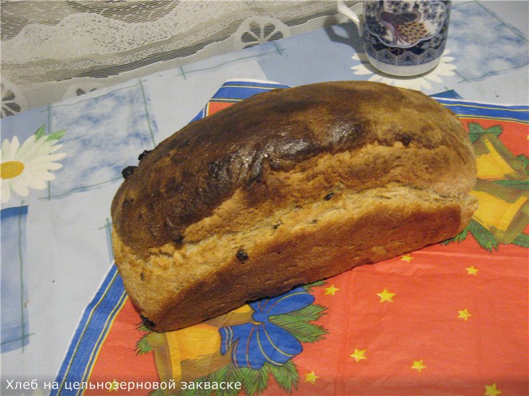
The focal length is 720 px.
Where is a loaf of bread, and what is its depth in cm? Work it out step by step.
Position in the image: (286, 195)
Opposite edges: (114, 253), (466, 137)
Size in the image = sqrt((466 - 114)**2 + (253 - 137)**2) = 371 px
Actual size ~ 25.5 cm
Depth = focal length * actual size / size in the image = 720 * 25.5 / 371 = 49.5 cm
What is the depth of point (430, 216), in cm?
52.1
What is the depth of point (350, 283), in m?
0.529
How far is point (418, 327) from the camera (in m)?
0.498
